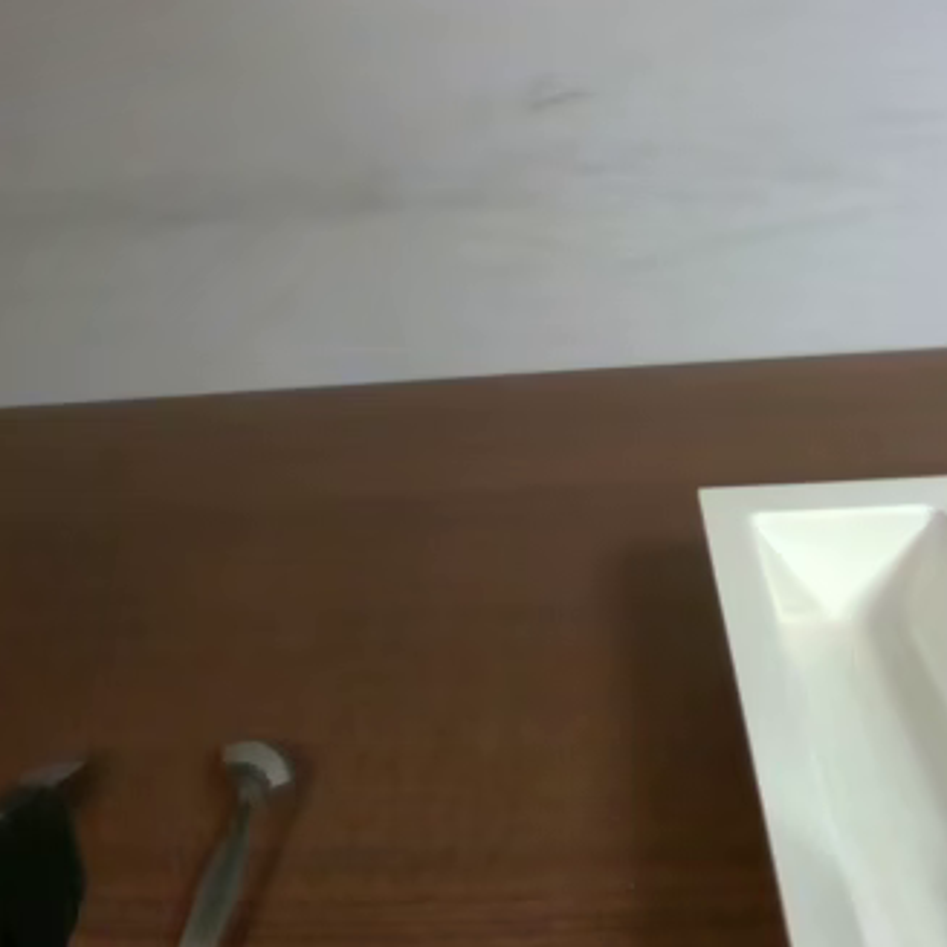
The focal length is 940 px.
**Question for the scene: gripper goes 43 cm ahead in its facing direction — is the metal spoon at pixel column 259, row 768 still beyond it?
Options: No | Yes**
No

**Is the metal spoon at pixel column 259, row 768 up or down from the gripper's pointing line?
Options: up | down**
down

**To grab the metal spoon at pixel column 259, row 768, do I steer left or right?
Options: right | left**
left

